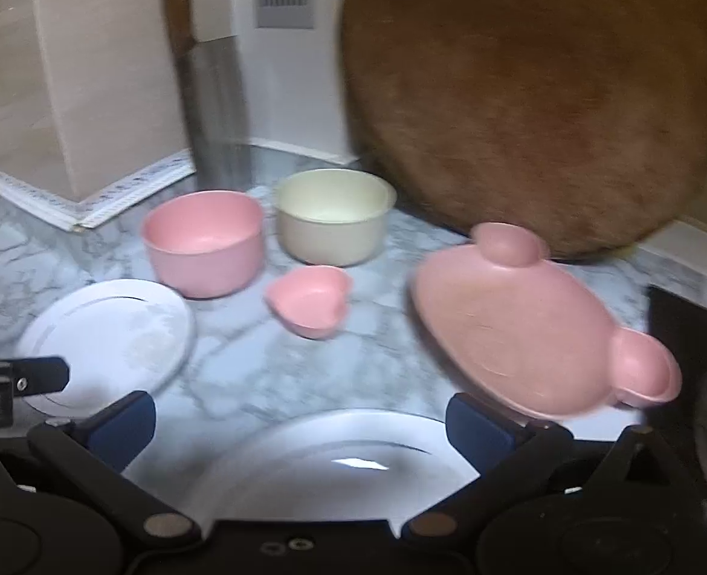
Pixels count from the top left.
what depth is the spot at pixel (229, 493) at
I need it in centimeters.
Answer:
About 22cm.
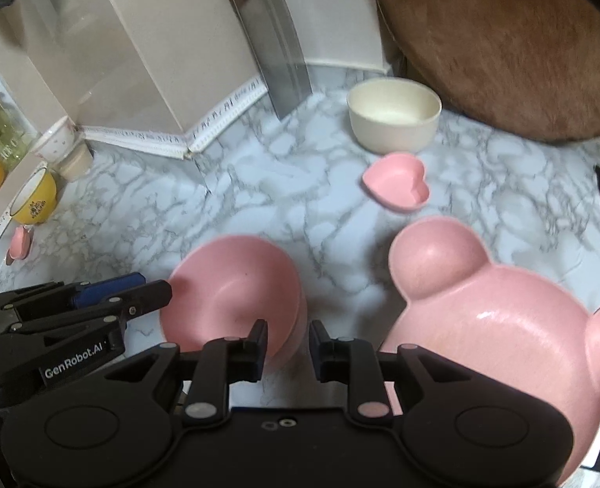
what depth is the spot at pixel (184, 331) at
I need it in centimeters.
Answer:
About 19cm.
